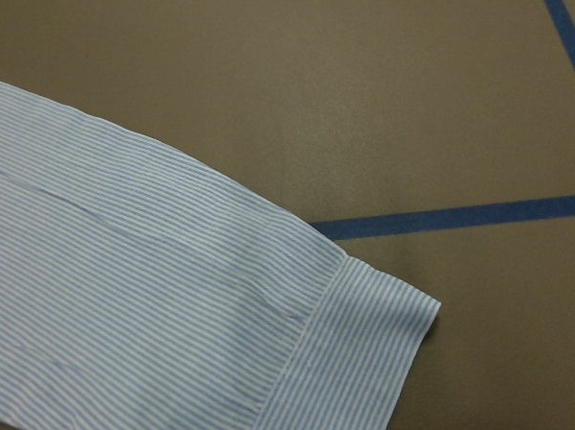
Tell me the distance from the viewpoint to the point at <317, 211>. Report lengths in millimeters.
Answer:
approximately 210 mm
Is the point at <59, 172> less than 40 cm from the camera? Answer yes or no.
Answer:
yes
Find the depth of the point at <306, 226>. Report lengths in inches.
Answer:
approximately 8.1 in
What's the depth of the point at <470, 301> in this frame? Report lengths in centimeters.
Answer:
approximately 18.3 cm
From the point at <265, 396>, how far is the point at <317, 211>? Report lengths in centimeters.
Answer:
approximately 8.5 cm
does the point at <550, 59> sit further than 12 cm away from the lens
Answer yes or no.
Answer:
yes
